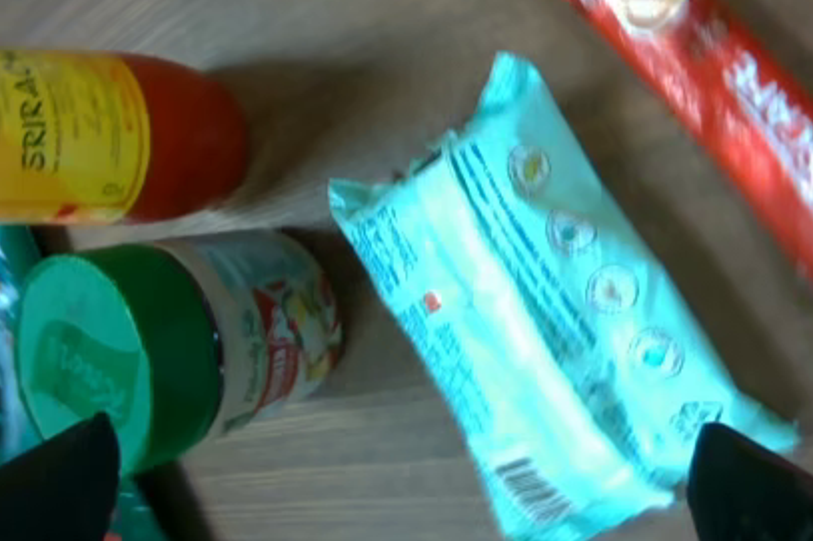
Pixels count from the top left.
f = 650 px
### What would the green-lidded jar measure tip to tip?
98 mm.

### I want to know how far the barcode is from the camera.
168 mm.

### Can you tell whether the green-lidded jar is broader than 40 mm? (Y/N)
Y.

